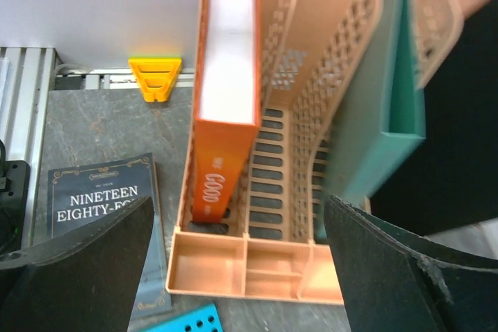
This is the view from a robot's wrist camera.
1. Where, right or left, would the teal folder be in a left-right mirrored copy of the picture?
Left.
2. If this photo were converted to a disparity image with closer points shown lighter, which would be darker, the teal folder or the dark book located at (90, 189)?
The dark book.
3. If I put my fingers on the right side of the dark book located at (90, 189), from the camera's view, are they between the dark book located at (90, 189) and the teal folder?
Yes.
4. Suppose you tipped the photo onto its side so its top edge faced right. Which of the teal folder or the dark book located at (90, 189) would sit nearer the right edge?
The teal folder.
5. With a depth crop keeping only points farther than some threshold, which of the orange book located at (227, 108) or the dark book located at (90, 189) could be kept while the other is removed?
The dark book.
6. Suppose the dark book located at (90, 189) and the orange book located at (227, 108) trade spots. Would the dark book located at (90, 189) then be the one farther left in the image?
No.
